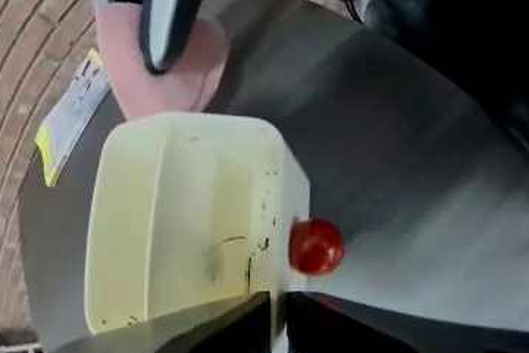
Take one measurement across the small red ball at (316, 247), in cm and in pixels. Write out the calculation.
Actual size: about 3.2 cm
Opposite edges: (316, 219), (316, 275)
Size in pixels = 275 - 219 = 56 px
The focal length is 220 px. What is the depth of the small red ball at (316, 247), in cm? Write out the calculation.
Depth = focal length * actual size / size in pixels = 220 * 3.2 / 56 = 12.6 cm
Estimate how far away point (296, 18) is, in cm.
22.3
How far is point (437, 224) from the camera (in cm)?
14.0
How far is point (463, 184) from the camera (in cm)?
13.8
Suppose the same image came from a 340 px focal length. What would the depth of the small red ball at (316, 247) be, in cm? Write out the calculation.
Depth = focal length * actual size / size in pixels = 340 * 3.2 / 56 = 19.4 cm
